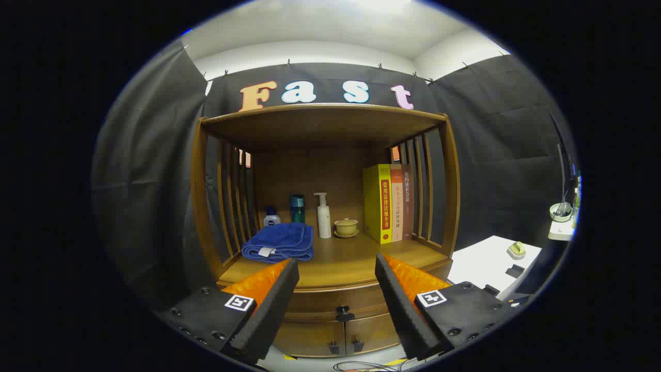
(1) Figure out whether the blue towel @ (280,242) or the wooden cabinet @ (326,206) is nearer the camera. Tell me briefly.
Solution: The blue towel is nearer the lens.
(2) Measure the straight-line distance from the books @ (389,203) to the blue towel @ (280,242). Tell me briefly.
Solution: It's about 0.347 m.
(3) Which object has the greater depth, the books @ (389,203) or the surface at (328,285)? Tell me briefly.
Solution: The books @ (389,203) is more distant.
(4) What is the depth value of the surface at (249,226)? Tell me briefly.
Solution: I'd say 0.527 m.
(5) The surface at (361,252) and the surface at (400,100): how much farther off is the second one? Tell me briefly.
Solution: Around 0.624 m deeper.
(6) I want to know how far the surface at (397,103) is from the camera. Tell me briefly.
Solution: It's about 1.080 m away.
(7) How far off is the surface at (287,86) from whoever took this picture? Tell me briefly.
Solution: Its depth is about 0.941 m.
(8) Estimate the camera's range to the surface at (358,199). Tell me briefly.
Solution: It's 0.681 m away.
